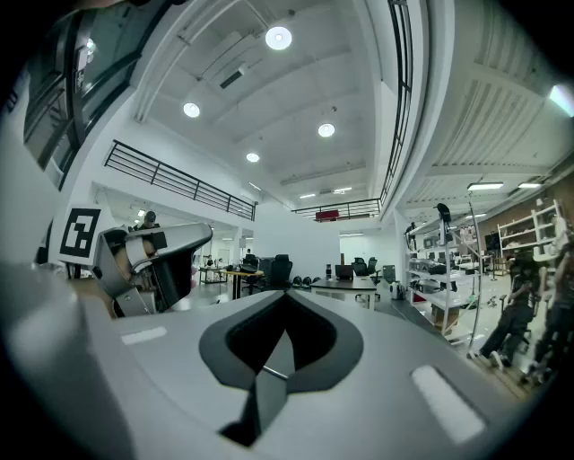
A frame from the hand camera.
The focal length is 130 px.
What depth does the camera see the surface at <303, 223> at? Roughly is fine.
From the lens, the surface at <303, 223> is about 518 cm away.

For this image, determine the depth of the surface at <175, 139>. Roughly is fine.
From the viewpoint of this photo, the surface at <175, 139> is 396 cm away.

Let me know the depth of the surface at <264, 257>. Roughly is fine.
Looking through the camera, the surface at <264, 257> is about 567 cm away.

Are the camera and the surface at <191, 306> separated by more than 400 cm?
No.

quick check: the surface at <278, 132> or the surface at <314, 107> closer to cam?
Of the surface at <278, 132> and the surface at <314, 107>, the shallower in depth is the surface at <314, 107>.

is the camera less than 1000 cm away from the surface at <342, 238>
Yes.

